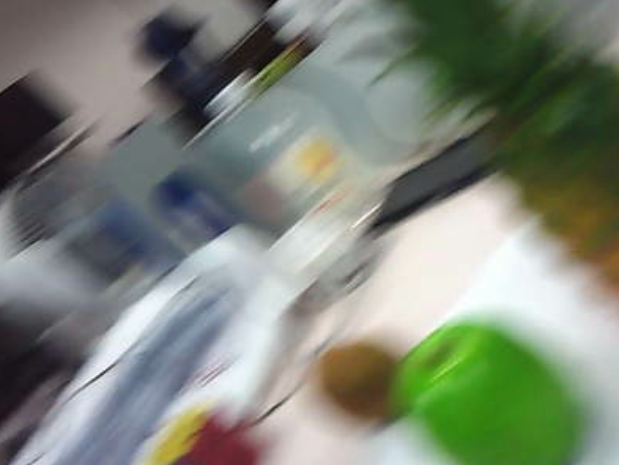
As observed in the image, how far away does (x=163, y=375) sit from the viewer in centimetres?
70.4

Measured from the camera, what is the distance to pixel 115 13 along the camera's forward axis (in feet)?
14.04

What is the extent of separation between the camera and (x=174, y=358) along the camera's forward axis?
0.71m

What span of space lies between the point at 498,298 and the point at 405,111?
375 millimetres

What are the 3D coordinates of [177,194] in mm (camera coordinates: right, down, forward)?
(-165, -47, 905)

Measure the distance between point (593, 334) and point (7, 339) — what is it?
1110 millimetres

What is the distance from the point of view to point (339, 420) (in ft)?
1.49

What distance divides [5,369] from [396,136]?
32.08 inches

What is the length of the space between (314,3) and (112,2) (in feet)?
11.91

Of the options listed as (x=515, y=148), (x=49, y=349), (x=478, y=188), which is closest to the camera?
(x=515, y=148)

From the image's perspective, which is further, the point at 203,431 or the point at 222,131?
the point at 222,131

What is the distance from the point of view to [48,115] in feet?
12.29

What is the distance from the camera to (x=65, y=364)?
1.23m

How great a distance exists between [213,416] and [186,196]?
0.42 meters

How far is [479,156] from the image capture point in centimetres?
64.2

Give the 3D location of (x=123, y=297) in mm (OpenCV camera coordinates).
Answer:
(-261, 91, 1033)

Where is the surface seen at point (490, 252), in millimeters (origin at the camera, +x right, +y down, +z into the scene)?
(130, 15, 508)

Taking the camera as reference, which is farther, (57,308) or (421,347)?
(57,308)

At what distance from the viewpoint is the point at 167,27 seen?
2317mm

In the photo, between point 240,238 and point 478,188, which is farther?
point 240,238

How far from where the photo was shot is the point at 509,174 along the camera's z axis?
1.027ft

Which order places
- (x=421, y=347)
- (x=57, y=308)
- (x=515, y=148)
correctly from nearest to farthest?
(x=515, y=148) < (x=421, y=347) < (x=57, y=308)

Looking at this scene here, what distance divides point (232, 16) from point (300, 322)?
420.5cm
